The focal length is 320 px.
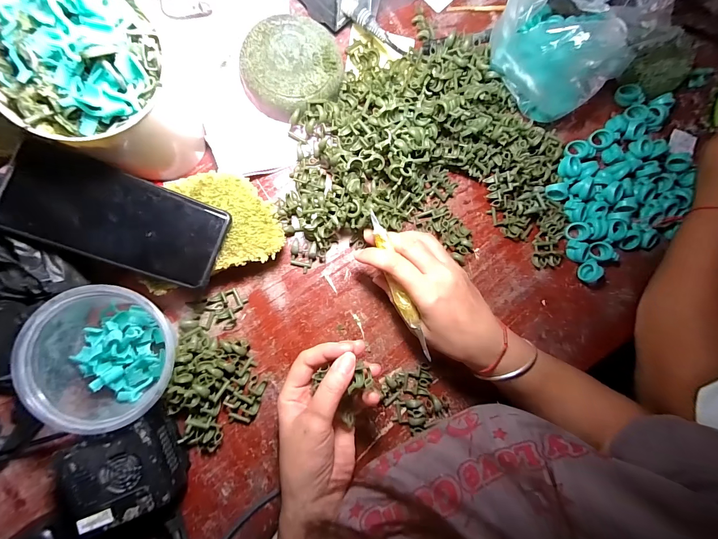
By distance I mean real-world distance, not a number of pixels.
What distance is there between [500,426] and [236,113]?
1.288ft

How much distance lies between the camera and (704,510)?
16.8 centimetres

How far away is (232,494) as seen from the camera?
0.32 m

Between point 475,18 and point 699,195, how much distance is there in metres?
0.34

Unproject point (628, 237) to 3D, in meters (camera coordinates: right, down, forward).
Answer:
(0.324, -0.038, 0.383)

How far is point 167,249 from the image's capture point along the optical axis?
278mm

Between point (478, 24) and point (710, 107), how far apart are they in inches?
13.74

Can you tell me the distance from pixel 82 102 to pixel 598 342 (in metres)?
0.54

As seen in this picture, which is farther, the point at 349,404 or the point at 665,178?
the point at 665,178

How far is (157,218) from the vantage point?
0.28 m

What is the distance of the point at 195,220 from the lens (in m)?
0.28

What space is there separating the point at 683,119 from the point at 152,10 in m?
0.67

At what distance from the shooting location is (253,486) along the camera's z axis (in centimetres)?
32.1

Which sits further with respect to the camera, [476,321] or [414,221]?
[414,221]

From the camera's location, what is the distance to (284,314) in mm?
339

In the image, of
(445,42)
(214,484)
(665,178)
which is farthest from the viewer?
(665,178)

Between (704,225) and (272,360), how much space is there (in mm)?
471

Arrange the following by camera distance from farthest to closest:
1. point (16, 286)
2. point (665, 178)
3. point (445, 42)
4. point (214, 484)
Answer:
point (665, 178)
point (445, 42)
point (214, 484)
point (16, 286)

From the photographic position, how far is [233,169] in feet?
1.05

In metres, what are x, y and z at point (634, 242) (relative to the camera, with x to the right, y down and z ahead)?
(0.339, -0.034, 0.393)

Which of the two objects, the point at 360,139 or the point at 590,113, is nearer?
the point at 360,139

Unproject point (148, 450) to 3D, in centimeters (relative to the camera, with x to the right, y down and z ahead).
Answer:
(-17.7, 15.2, 26.9)

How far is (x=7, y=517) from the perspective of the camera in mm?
292
